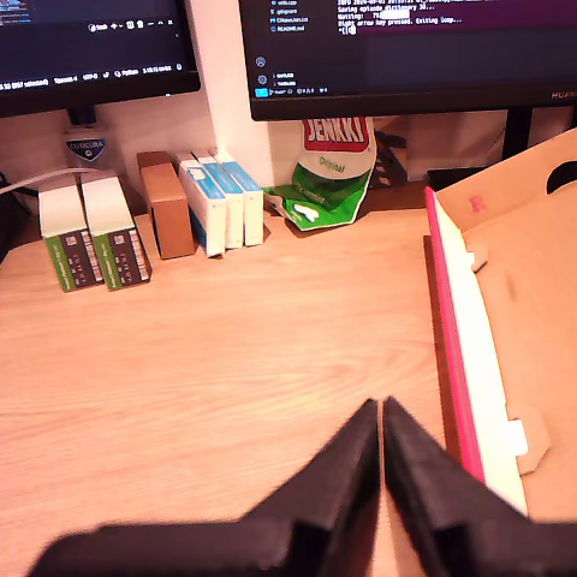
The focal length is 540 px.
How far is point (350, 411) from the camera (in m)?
0.31
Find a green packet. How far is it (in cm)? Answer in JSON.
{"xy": [325, 192], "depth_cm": 56.6}
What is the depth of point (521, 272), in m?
0.39
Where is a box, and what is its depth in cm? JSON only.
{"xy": [165, 198], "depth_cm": 46.2}
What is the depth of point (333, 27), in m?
0.44
